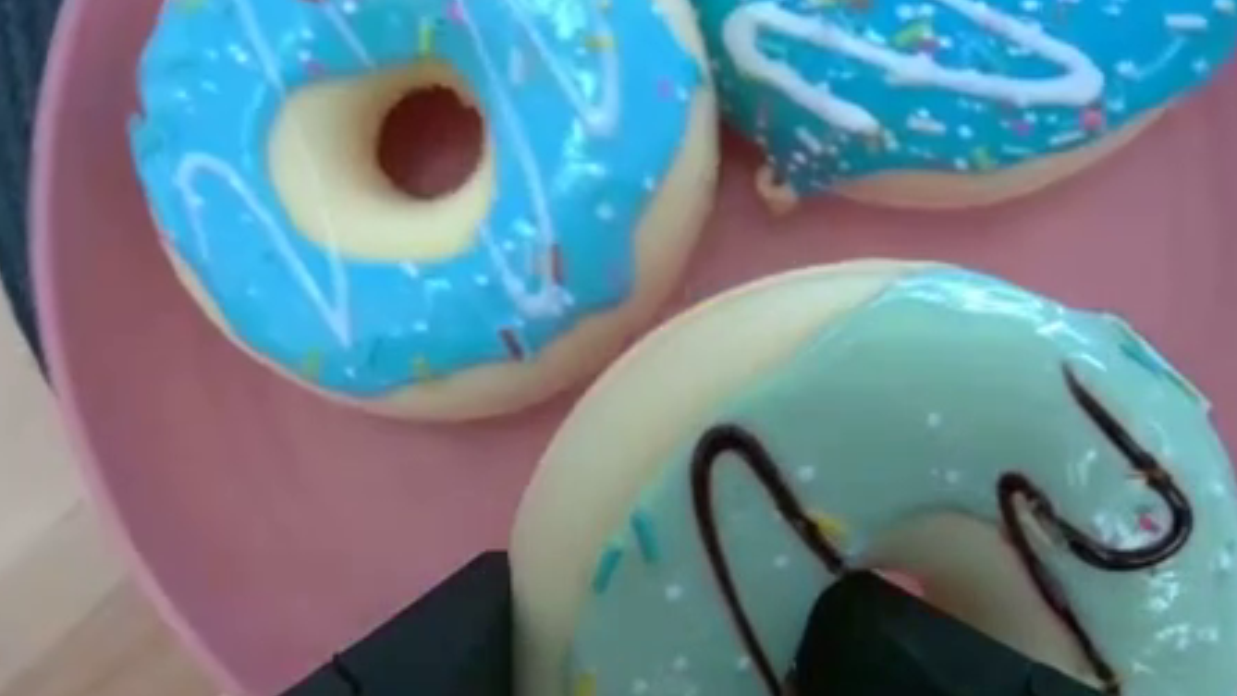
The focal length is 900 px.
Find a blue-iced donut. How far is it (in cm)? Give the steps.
Pixel: (436, 306)
Endpoints: (142, 174), (711, 174)
Span in the image = 711 - 142 = 569 px
Physical span ≈ 8.0 cm
Distance from the camera = focal length × physical span / span in the image = 900 × 8.0 / 569 = 12.7 cm
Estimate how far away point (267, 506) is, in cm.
14.1
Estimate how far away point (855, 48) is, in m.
0.122
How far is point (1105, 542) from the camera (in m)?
0.093
